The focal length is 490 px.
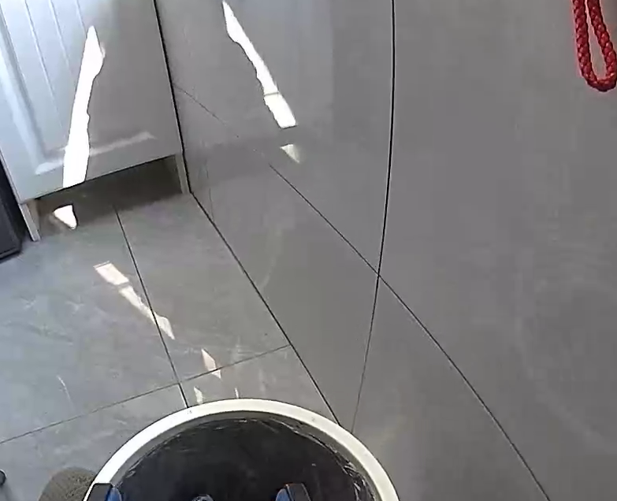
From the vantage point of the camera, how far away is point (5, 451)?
609 mm

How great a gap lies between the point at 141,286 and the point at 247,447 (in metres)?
0.601

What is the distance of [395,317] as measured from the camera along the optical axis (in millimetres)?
468

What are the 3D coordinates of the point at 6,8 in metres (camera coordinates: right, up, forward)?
(-0.546, 0.537, 0.756)

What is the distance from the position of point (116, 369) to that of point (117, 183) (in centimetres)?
66.1

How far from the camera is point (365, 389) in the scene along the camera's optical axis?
1.896 feet

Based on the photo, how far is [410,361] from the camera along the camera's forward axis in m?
0.461

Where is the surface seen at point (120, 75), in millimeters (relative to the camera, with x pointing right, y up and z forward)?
(-379, 405, 965)

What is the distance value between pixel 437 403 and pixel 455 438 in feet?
0.121

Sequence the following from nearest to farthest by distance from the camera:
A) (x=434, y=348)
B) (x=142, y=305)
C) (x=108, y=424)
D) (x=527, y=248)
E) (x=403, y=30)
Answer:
(x=527, y=248) → (x=403, y=30) → (x=434, y=348) → (x=108, y=424) → (x=142, y=305)

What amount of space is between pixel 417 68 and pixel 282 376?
1.837 ft

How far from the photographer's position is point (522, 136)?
10.29 inches

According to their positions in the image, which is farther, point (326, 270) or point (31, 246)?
point (31, 246)

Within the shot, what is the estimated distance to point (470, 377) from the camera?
1.219 ft

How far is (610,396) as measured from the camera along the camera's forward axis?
0.236 meters

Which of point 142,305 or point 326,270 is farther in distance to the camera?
point 142,305

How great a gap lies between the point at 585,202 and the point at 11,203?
1.131m

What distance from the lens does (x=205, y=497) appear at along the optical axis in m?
0.411

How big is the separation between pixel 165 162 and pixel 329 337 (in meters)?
0.823

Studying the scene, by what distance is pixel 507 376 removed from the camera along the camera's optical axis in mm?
329

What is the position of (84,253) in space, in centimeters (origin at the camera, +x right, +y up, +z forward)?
(-50.0, 0.9, 101.9)

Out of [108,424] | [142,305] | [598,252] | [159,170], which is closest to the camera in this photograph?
[598,252]

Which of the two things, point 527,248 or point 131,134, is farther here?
point 131,134
